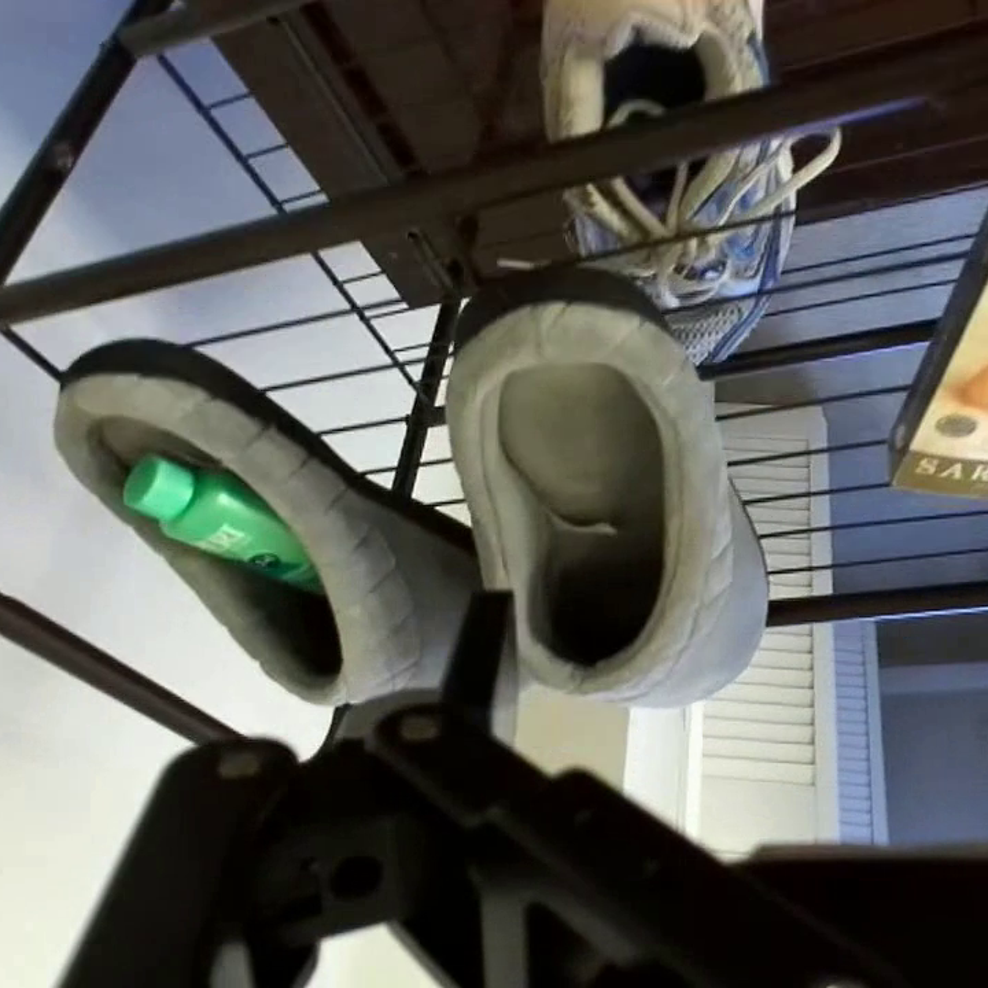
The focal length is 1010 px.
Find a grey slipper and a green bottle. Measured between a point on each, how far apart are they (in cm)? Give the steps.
Grey slipper: at (349, 647), depth ≈ 40.4 cm
Green bottle: at (214, 516), depth ≈ 37.8 cm
Difference in the image plane ≈ 6.9 cm
Depth difference = 40.4 - 37.8 = 2.6 cm
Distance = √(difference in the image plane² + depth difference²) = √(6.9² + 2.6²) = 7.4 cm
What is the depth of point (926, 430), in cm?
34.4
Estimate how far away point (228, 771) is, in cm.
10.4
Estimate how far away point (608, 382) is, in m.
0.33
